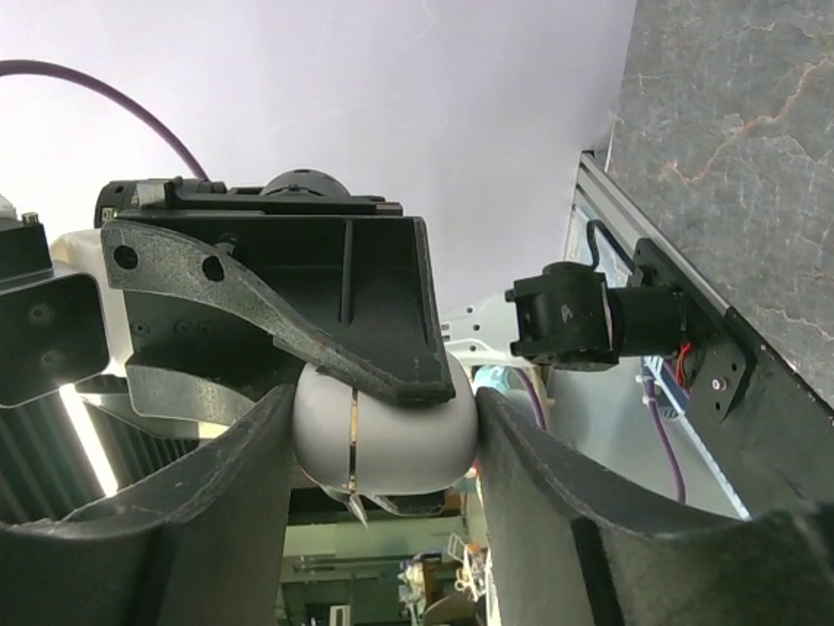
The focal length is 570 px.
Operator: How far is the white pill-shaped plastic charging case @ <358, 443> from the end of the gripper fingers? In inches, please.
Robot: about 1.1 in
